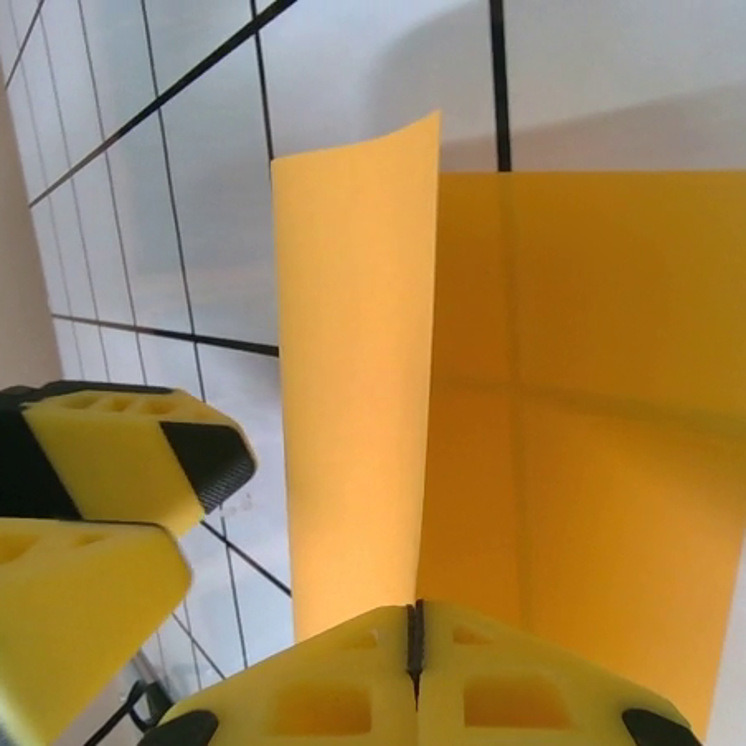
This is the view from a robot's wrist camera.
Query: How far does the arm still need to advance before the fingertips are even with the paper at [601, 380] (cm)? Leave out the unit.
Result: 4
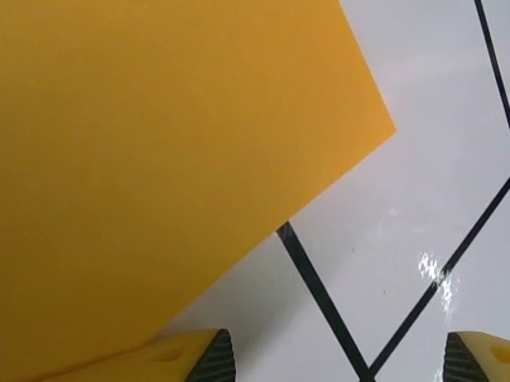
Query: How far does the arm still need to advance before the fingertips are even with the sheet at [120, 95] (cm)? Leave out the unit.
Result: 1
